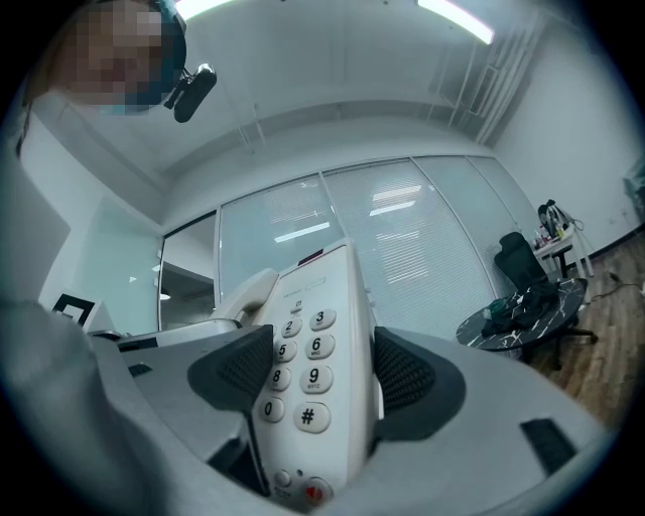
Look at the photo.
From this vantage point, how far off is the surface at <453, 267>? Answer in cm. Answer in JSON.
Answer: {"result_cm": 95.0}
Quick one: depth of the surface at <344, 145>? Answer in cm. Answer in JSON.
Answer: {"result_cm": 151.7}
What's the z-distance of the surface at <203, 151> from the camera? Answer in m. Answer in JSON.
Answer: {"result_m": 1.574}
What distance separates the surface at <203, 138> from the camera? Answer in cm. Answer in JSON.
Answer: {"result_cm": 131.3}
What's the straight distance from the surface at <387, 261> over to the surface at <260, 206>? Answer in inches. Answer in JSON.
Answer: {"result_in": 46.1}
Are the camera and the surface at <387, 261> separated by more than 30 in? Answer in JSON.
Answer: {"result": true}
